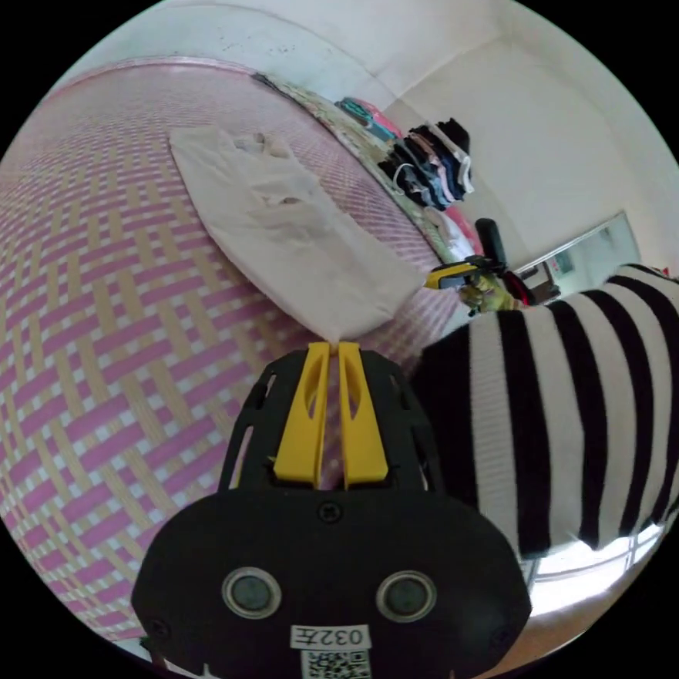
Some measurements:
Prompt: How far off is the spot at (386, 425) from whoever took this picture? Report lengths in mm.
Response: 76mm.

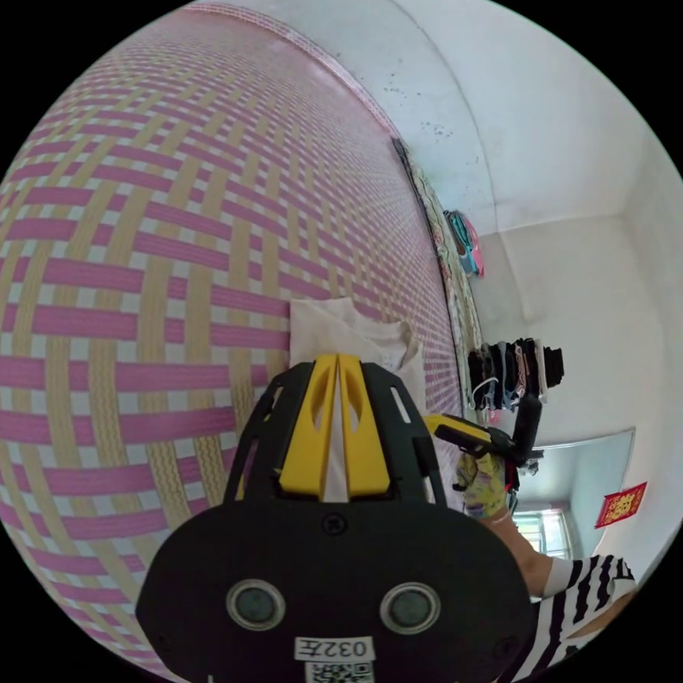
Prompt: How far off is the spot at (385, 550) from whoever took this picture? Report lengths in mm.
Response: 36mm.

